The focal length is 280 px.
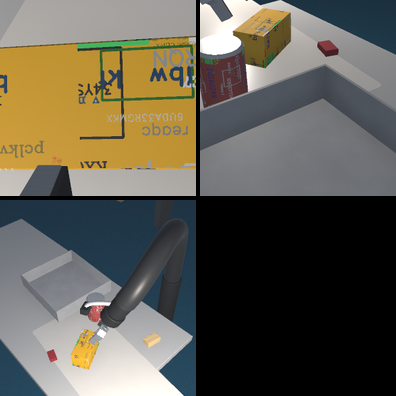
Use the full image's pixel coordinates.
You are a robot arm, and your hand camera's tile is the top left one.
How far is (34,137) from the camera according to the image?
0.154 meters

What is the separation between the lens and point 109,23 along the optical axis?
21.3cm

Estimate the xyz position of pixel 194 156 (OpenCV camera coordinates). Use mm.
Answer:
(46, 28, 130)

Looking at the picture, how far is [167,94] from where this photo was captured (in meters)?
0.135

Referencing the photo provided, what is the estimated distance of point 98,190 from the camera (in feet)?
0.697

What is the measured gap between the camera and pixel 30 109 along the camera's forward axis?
155mm

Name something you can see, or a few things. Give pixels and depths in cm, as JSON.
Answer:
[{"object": "box", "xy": [122, 104], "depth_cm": 14.1}]

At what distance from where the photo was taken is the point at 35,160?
0.153 meters

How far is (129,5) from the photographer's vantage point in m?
0.210

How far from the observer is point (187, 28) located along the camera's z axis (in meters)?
0.197

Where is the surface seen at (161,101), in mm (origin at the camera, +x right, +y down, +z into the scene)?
(31, 2, 136)
